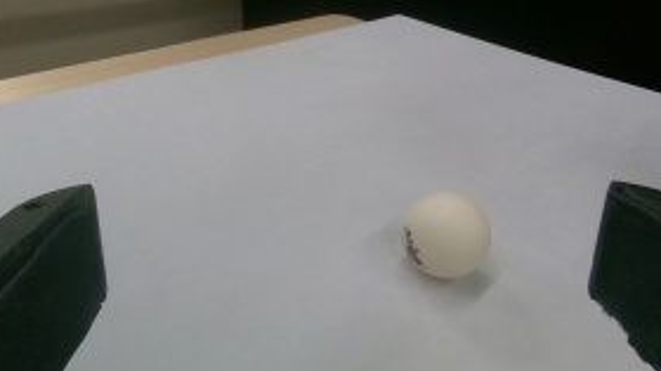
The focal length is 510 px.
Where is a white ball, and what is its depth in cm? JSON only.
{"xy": [447, 232], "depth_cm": 22.3}
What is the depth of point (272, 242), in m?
0.261
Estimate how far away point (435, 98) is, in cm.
42.7
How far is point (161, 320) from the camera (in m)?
0.214
